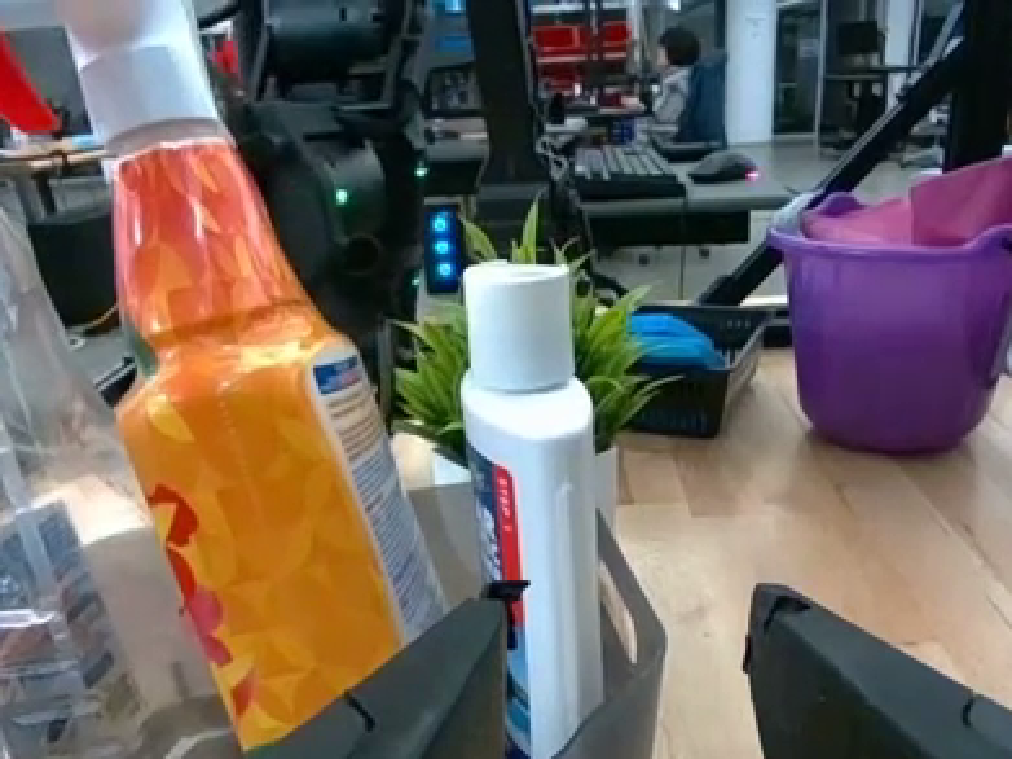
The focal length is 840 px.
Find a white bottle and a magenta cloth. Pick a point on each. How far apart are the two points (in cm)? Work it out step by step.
White bottle: pixel (529, 413), depth ≈ 20.3 cm
Magenta cloth: pixel (1005, 192), depth ≈ 48.6 cm
Offset in the image plane ≈ 30.8 cm
Depth offset = 48.6 − 20.3 = 28.3 cm
Straight-line distance = √(offset in the image plane² + depth offset²) = √(30.8² + 28.3²) = 41.8 cm
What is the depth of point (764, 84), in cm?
400.9
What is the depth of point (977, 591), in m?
0.386
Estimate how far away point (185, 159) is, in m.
0.226
